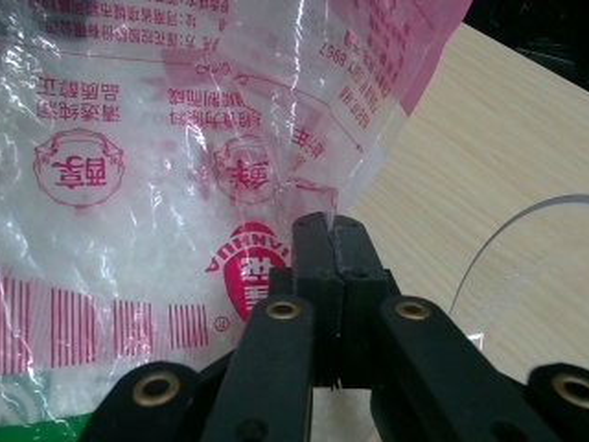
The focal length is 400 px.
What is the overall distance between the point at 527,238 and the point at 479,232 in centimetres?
3.5

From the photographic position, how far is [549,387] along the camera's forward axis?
2.26 inches

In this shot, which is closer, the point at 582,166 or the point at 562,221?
the point at 562,221

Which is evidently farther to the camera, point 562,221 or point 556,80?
point 556,80

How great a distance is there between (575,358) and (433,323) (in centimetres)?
23.3

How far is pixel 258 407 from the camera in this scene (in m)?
0.053

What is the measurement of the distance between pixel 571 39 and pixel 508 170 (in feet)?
5.288

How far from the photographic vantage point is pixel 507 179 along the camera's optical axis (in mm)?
332

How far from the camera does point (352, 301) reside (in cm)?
8.3

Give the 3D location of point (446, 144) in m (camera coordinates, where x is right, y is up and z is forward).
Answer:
(0.134, 0.068, 0.354)

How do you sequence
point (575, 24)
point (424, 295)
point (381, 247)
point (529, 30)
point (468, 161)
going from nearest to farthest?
point (424, 295)
point (381, 247)
point (468, 161)
point (575, 24)
point (529, 30)

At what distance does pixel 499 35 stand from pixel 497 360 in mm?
1716

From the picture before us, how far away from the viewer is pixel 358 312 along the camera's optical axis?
0.274 ft

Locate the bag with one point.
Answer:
[140, 185]

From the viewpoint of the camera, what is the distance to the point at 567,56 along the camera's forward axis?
1.536m

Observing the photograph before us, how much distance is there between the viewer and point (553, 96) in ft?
1.340

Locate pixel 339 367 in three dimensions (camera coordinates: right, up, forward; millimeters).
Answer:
(10, -31, 85)

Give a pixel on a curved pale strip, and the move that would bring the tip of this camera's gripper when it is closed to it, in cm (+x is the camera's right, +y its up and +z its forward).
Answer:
(545, 210), offset (18.7, 1.4, 19.8)

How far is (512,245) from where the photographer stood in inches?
11.41
